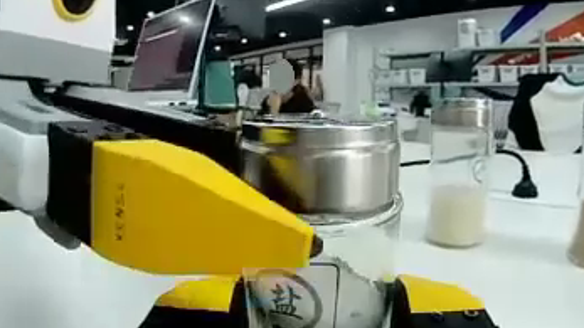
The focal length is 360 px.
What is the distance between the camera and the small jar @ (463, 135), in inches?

Approximately 10.2in.

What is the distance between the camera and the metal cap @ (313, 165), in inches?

Approximately 3.3in.

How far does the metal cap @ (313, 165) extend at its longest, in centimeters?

Around 4.1cm long.

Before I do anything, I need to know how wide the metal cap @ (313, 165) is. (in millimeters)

It measures about 23mm.

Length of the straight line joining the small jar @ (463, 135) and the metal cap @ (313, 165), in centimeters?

About 20.8cm apart.

